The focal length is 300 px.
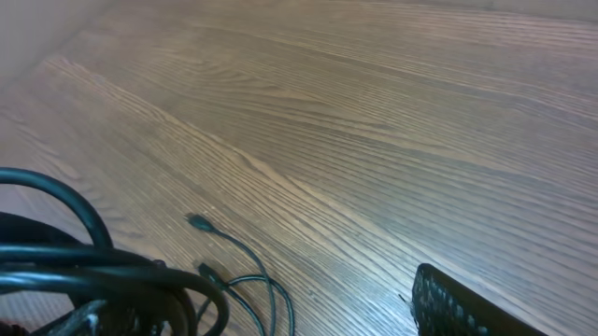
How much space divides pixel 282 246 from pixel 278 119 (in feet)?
0.606

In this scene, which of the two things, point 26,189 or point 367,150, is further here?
point 26,189

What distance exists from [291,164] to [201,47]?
1.163ft

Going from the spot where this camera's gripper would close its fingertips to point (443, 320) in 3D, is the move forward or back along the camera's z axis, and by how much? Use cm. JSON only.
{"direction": "back", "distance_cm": 1.7}

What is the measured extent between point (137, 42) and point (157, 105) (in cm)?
24.6

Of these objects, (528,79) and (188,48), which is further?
(188,48)

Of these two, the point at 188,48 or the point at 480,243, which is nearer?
the point at 480,243

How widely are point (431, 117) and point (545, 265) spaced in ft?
0.625

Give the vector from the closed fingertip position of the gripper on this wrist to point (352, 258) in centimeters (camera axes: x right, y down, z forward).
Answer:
(5.7, 5.8, 21.2)

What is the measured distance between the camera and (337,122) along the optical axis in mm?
404

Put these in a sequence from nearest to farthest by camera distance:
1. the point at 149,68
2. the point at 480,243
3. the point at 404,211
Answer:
the point at 480,243, the point at 404,211, the point at 149,68

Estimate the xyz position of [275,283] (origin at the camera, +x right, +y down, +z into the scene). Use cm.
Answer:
(-2.2, 12.1, 31.2)

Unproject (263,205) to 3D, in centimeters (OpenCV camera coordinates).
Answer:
(-3.9, 4.8, 36.5)

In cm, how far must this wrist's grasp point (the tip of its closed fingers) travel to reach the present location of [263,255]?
24.8

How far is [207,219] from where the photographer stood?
37.5cm

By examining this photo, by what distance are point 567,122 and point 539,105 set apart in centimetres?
3.3

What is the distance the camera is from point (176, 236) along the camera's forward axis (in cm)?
37.3

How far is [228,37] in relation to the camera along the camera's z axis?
1.903 ft

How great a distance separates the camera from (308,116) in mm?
423

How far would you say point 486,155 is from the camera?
1.076ft

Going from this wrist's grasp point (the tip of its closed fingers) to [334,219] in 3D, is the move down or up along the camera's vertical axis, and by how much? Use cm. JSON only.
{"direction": "down", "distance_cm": 2.4}

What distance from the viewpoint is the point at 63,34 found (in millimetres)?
768

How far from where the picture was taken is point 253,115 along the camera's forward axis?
1.478ft

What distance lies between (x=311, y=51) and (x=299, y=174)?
23.2 centimetres

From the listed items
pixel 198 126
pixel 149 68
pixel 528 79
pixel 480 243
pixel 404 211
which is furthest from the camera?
pixel 149 68

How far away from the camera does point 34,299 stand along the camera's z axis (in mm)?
379

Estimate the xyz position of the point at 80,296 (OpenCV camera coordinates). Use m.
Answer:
(-0.051, 0.031, 0.071)
